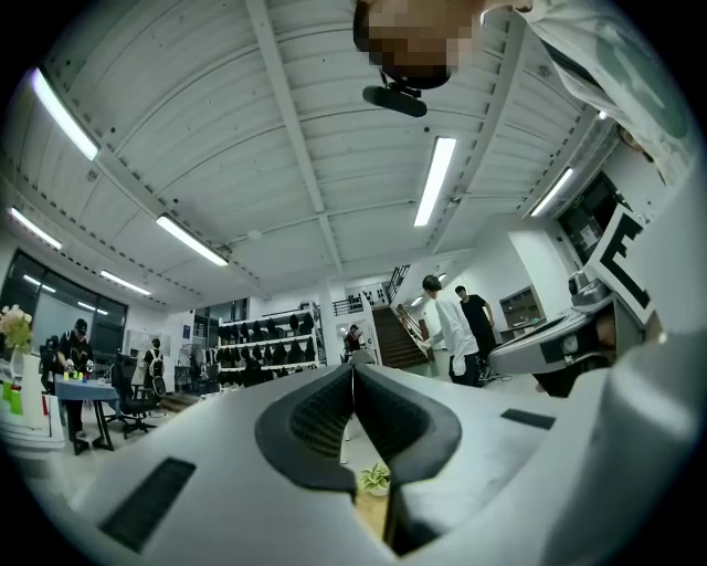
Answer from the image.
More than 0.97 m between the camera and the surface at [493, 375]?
Yep.

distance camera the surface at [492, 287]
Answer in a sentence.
The distance between the lens and the surface at [492, 287] is 3.12 m.

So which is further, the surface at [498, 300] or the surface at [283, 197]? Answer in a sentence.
Comparing how far the surface at [498, 300] and the surface at [283, 197] are from the camera, the farther is the surface at [498, 300].

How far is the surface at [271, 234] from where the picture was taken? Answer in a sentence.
The camera sees the surface at [271, 234] at a depth of 2.36 m.

